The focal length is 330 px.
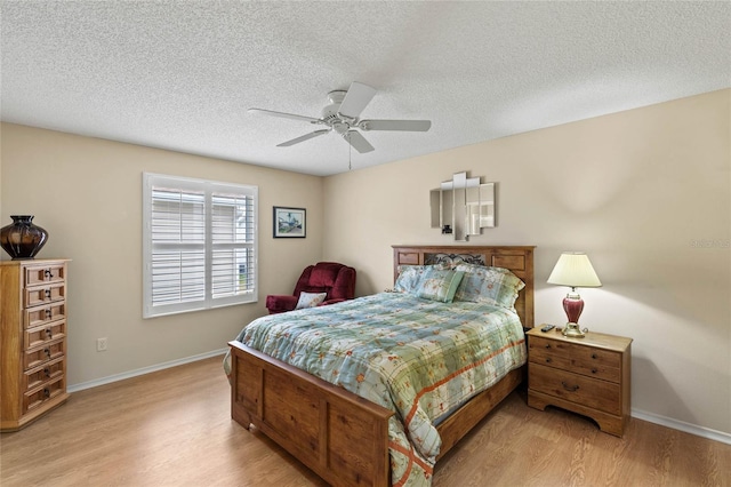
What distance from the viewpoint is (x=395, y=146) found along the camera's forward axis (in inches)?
148

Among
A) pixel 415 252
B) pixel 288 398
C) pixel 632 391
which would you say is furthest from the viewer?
pixel 415 252

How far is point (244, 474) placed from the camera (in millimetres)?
2014

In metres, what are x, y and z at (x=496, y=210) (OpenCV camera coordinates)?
(1.36, -0.34, 3.49)

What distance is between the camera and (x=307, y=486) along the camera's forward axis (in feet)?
6.32

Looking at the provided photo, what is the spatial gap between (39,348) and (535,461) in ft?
12.4

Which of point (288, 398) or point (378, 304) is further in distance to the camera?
point (378, 304)

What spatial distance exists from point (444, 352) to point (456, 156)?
2450 mm

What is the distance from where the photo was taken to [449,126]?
3076mm

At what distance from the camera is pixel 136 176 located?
11.7 feet

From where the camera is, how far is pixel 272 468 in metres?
2.08

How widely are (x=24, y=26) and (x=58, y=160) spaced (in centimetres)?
190

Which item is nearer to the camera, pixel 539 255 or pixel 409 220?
pixel 539 255

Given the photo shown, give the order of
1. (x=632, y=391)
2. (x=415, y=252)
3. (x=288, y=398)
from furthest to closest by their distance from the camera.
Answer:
(x=415, y=252) > (x=632, y=391) > (x=288, y=398)

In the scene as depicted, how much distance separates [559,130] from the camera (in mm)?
3061

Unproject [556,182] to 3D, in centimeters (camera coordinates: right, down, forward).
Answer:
(177, -57, 309)

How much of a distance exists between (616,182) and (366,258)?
9.79 ft

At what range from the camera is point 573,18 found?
161cm

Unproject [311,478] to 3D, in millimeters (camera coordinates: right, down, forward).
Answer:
(-324, 1401, 1994)

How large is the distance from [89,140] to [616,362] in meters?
4.94

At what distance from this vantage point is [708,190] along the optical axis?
239 cm

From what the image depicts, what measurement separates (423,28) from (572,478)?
2.66m
